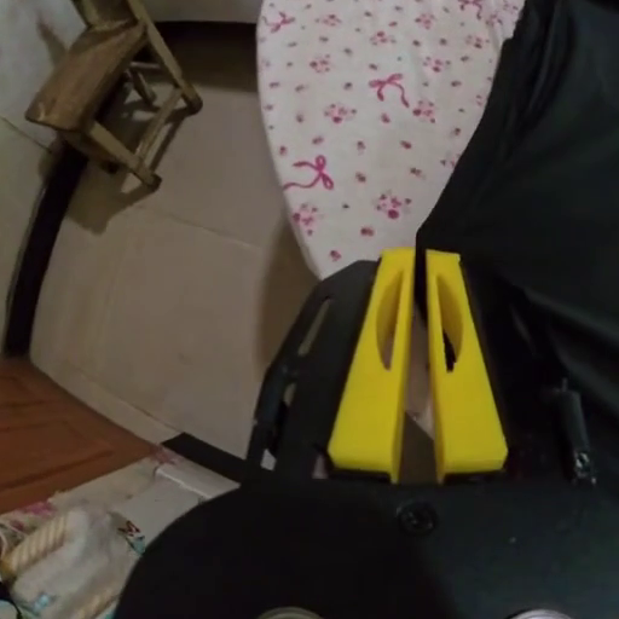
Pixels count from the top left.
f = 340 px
Between the point at (x=149, y=63) and the point at (x=337, y=39), the object deeper in the scene is the point at (x=149, y=63).
Looking at the point at (x=293, y=200) and the point at (x=145, y=186), the one further back is the point at (x=145, y=186).
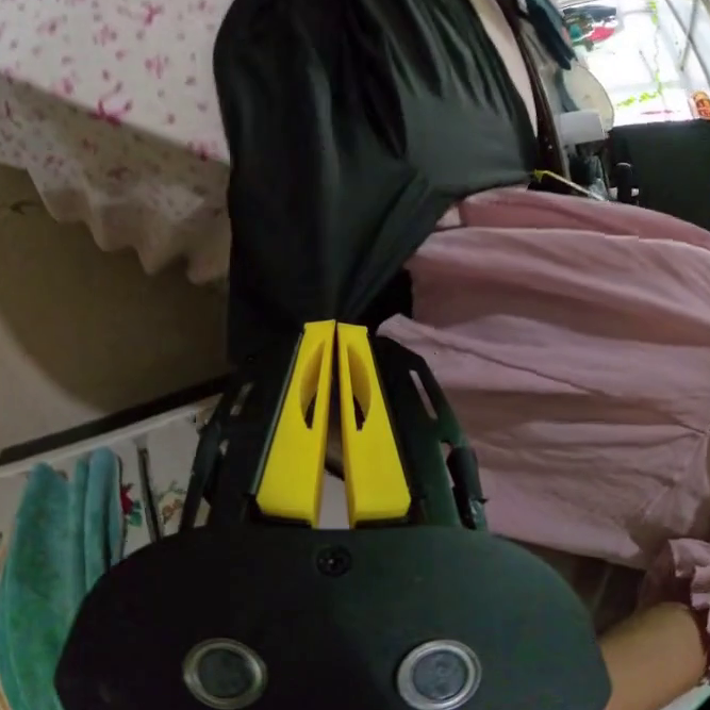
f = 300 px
Between the point at (x=176, y=164) and the point at (x=356, y=120), the object deeper in the scene is the point at (x=356, y=120).
Looking at the point at (x=353, y=108) and the point at (x=139, y=309), the one further back is the point at (x=139, y=309).
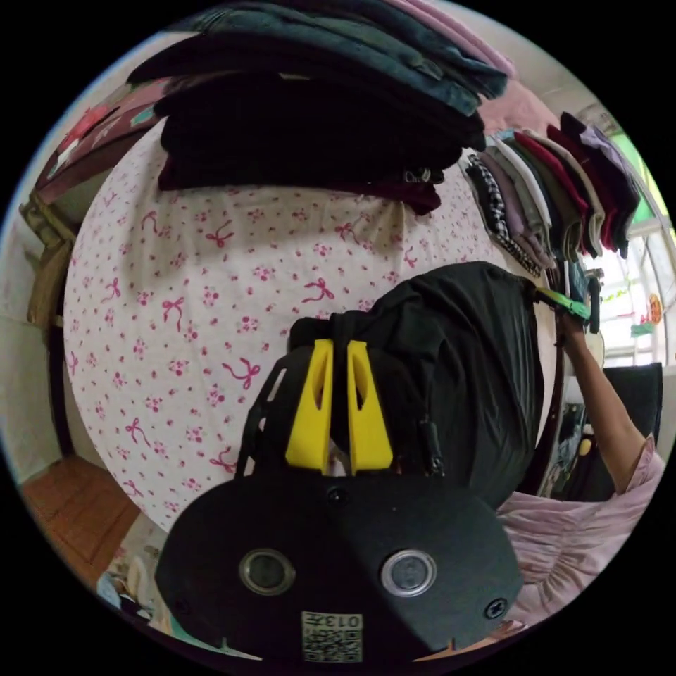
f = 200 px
Between the point at (x=174, y=376) and the point at (x=351, y=171), the object deeper in the scene is the point at (x=351, y=171).
Looking at the point at (x=273, y=203) and the point at (x=203, y=248), the one further back is the point at (x=273, y=203).
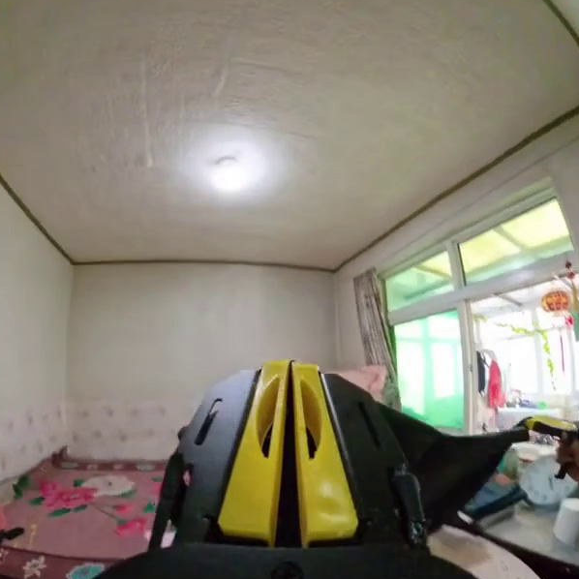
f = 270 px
Between the point at (x=284, y=175) and the point at (x=412, y=385), the object deeper in the scene is the point at (x=412, y=385).
Looking at the point at (x=472, y=186) and the point at (x=133, y=162), the one further back is the point at (x=472, y=186).
